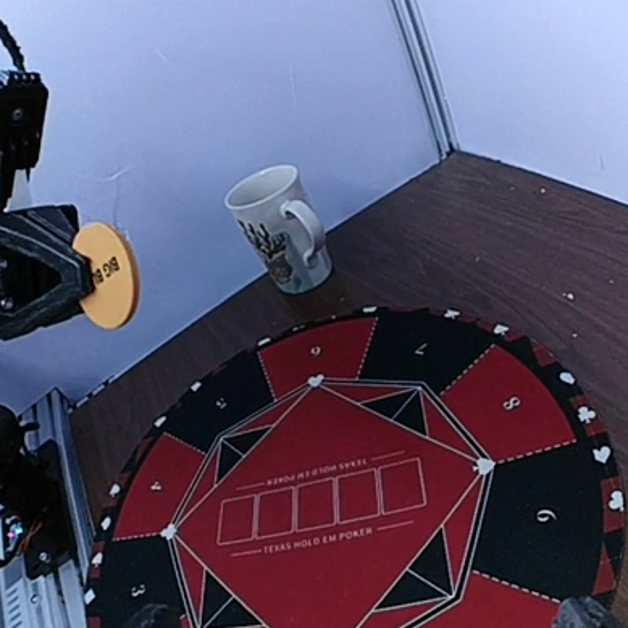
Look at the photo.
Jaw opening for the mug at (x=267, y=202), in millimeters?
82 millimeters
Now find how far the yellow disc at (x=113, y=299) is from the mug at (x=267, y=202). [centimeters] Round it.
38 centimeters
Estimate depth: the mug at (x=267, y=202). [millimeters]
583 millimeters
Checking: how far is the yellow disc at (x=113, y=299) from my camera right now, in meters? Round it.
0.22 meters
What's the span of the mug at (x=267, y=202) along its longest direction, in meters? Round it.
0.16 meters
